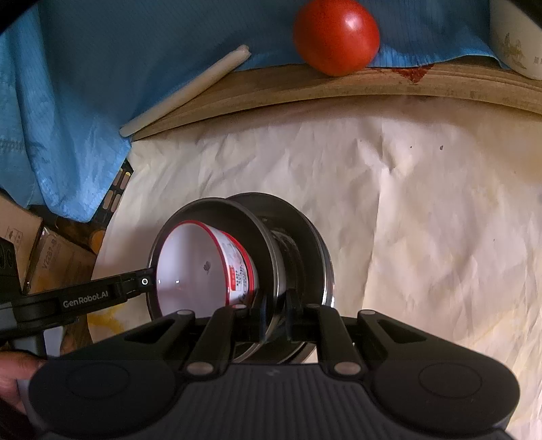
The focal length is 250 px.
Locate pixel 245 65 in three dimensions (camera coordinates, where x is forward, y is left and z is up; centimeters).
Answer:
(23.7, 3.1, 19.0)

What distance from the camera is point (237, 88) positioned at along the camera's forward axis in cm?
23.6

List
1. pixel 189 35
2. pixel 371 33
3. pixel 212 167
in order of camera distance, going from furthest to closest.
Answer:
pixel 212 167, pixel 189 35, pixel 371 33

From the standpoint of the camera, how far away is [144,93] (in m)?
0.281

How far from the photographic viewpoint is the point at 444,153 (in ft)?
0.594

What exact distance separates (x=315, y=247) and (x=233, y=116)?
0.232 m

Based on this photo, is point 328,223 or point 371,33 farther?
point 328,223

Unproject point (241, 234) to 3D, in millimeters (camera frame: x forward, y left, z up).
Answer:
(154, 20, 0)

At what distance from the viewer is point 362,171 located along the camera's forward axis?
21.3 cm

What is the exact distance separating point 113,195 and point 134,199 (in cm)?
6.4

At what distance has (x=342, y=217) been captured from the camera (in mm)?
212

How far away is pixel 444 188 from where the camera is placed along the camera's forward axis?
176 mm

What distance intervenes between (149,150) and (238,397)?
1.358ft

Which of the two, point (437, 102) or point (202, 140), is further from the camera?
point (202, 140)

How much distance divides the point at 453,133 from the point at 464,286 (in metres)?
0.139

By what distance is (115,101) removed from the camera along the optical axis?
27.6 centimetres

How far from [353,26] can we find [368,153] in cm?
11.7

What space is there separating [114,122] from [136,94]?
6.4 centimetres

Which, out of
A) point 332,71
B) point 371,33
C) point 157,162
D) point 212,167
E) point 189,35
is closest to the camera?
point 371,33

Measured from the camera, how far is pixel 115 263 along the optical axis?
0.339 m

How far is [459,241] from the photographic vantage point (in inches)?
6.30

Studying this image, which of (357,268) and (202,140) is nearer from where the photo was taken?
(357,268)

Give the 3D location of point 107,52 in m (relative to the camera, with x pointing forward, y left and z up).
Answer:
(0.200, 0.207, 0.227)
